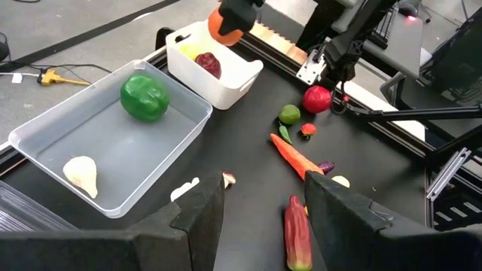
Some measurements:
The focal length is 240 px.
[request] What gripper opening do I need for the green pepper at pixel (x=144, y=95)? (Unit: mm) Number only.
[reply] 85
[request] please estimate depth for the green pepper at pixel (x=144, y=95)
(Unit: mm) Number only.
[reply] 434
[request] depth from camera for the red pepper at pixel (x=297, y=240)
(Unit: mm) Number only.
[reply] 407
